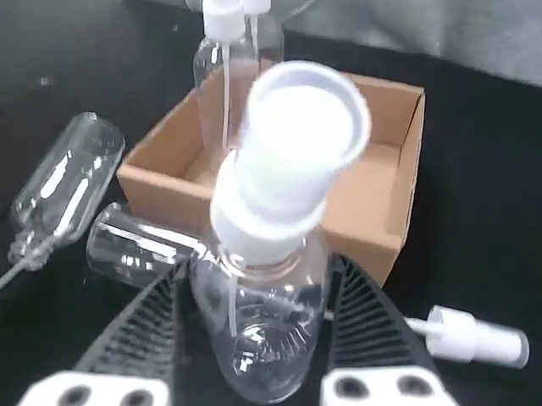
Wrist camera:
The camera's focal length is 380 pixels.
<question>How much greater is the camera distance to the point at x=388, y=186 than to the box seen at x=170, y=181? Answer in a sentence.</question>
<answer>Relative to the camera, the point at x=388, y=186 is deeper than the box seen at x=170, y=181 by 6 centimetres.</answer>
<question>How much greater is the camera distance to the point at x=480, y=375 than to the point at x=262, y=166? Answer in a sentence.</question>
<answer>Relative to the camera, the point at x=480, y=375 is deeper than the point at x=262, y=166 by 12 centimetres.</answer>
<question>How far from the box seen at x=170, y=181 is the point at x=388, y=186? Reply in plain English.</question>
<answer>Straight-line distance, the point at x=388, y=186 to the box seen at x=170, y=181: 15 centimetres.</answer>
<question>how far the point at x=207, y=123 from the point at x=480, y=375
Answer in a sentence.</question>
<answer>The direct distance between the point at x=207, y=123 and the point at x=480, y=375 works out to 22 centimetres.</answer>
<question>Can you measure the point at x=456, y=163 to the point at x=262, y=166? Answer in a sentence.</question>
<answer>The direct distance between the point at x=456, y=163 and the point at x=262, y=166 works out to 27 centimetres.</answer>
<question>How far does the camera sit from the point at x=102, y=156? Answer in a sentence.</question>
<answer>The distance between the lens and the point at x=102, y=156 is 27 centimetres.</answer>
